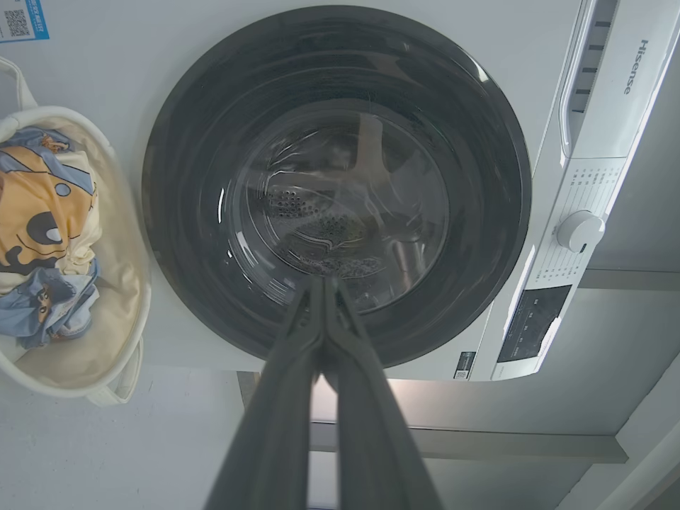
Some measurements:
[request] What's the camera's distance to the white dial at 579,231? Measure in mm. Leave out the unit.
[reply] 500
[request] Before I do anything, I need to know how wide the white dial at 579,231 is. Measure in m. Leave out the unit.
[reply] 0.062
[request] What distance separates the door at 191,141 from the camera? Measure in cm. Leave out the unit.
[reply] 40.0
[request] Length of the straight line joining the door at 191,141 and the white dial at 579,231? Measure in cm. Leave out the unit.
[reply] 54.0
